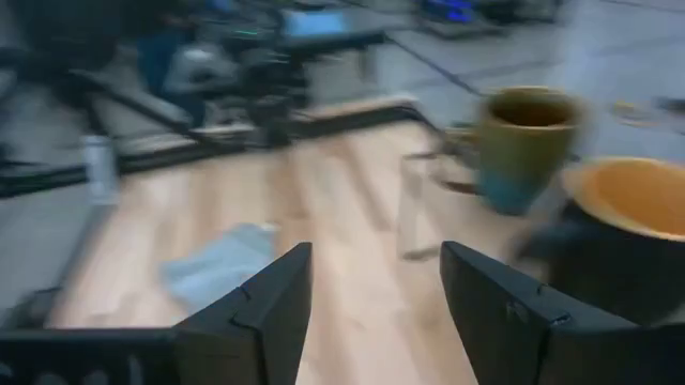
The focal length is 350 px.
Prompt: Quick one: fingertip distance to the olive-tan mug seen at column 526, row 139?
[a] 9.8 inches
[b] 16.3 inches
[c] 27.0 inches
Response: [a] 9.8 inches

